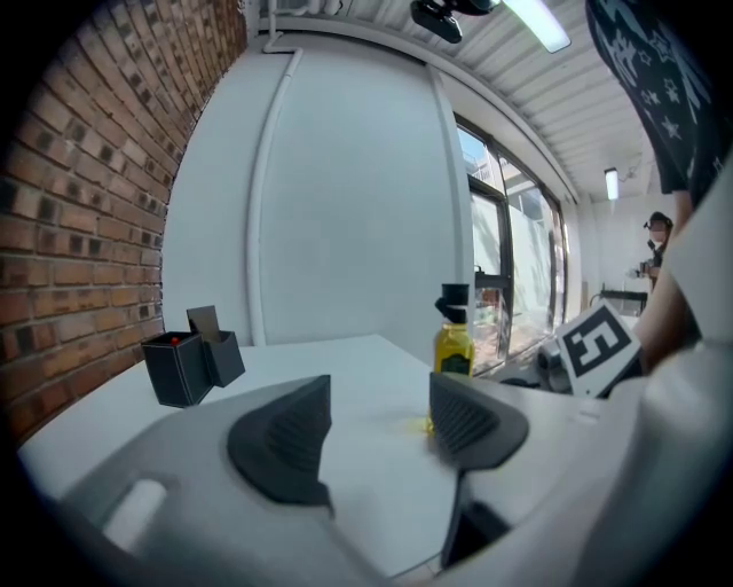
How far back from the lens is the bottle at pixel (454, 345)?
(1) 12.8 cm
(2) 18.0 cm
Answer:
(2)
Kindly provide the distance between the bottle at pixel (454, 345) and pixel (269, 212).
(1) 133.7 cm
(2) 65.9 cm
(3) 32.5 cm
(4) 271.3 cm
Answer:
(2)
Distance between pixel (420, 401) and pixel (456, 335) please
(1) 11.8 cm
(2) 16.9 cm
(3) 5.8 cm
(4) 8.3 cm
Answer:
(2)
Measure the straight-line distance from pixel (400, 161) to pixel (452, 149).
(1) 20.1 cm
(2) 36.3 cm
(3) 65.7 cm
(4) 118.8 cm
Answer:
(2)
depth of pixel (452, 149)
(1) 72.8 cm
(2) 34.2 cm
Answer:
(1)
depth from camera for pixel (400, 161)
(1) 130.4 cm
(2) 66.8 cm
Answer:
(2)
How much distance separates the camera from pixel (399, 396)?
(1) 6.1 cm
(2) 28.8 cm
(3) 62.8 cm
(4) 13.2 cm
Answer:
(2)
Pixel (399, 396) and pixel (368, 317): distance?
(1) 55.8 cm
(2) 39.1 cm
Answer:
(2)
